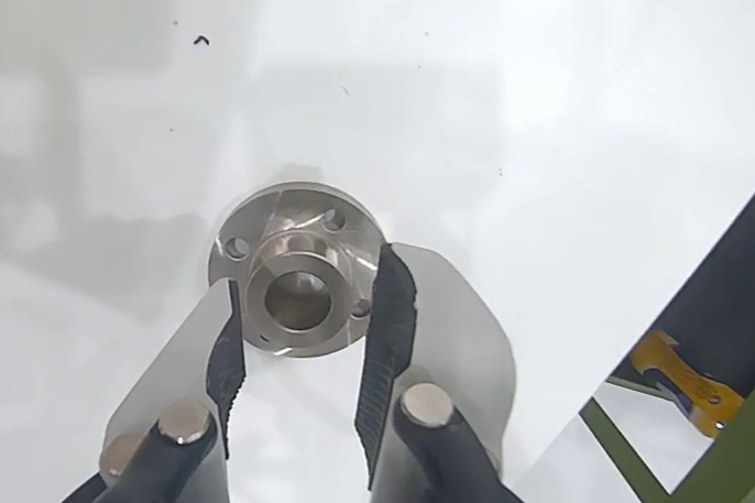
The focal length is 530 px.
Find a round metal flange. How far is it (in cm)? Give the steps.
Pixel: (298, 250)
Edge pixels: (278, 353), (307, 183)
Span in the image = √((307 - 278)² + (353 - 183)²) = 172 px
True span ≈ 5.0 cm
Distance = focal length × true span / span in the image = 530 × 5.0 / 172 = 15.4 cm
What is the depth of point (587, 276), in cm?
16.5
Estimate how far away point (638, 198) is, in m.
0.153
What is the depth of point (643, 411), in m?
0.915
